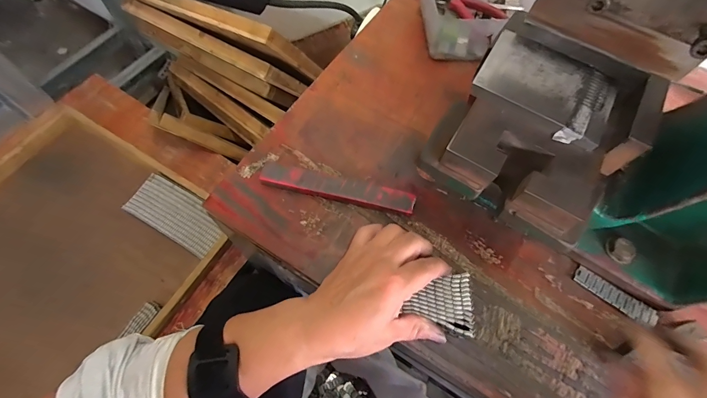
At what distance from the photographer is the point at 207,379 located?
23.7 centimetres

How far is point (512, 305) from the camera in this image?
304 mm

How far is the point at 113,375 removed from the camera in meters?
0.246

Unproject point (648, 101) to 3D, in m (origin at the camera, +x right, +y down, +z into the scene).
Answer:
(0.212, -0.070, 0.243)

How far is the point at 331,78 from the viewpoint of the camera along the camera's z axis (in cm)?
40.1

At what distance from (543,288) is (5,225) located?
2.573 ft

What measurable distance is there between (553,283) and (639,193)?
0.338 feet

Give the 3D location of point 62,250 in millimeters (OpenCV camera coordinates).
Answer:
(-491, 86, 572)

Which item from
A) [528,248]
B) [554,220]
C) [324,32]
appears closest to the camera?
[554,220]

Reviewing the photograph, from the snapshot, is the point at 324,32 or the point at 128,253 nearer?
the point at 128,253

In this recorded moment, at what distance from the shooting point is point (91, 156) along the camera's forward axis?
23.57 inches

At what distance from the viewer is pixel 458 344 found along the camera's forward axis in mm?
289

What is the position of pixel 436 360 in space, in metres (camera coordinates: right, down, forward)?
(0.070, 0.135, 0.285)

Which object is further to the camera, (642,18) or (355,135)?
(355,135)

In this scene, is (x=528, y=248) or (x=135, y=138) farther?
(x=135, y=138)

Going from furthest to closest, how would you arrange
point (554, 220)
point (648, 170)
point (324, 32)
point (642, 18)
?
point (324, 32) → point (648, 170) → point (554, 220) → point (642, 18)

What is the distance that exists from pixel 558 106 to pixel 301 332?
0.252 metres

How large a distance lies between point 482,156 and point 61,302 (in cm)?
66.3

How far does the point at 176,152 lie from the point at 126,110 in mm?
169

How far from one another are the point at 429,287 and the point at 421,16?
1.174 feet

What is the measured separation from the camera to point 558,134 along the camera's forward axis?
0.829 ft

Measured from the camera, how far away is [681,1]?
6.54 inches

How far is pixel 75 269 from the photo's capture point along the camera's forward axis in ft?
1.851
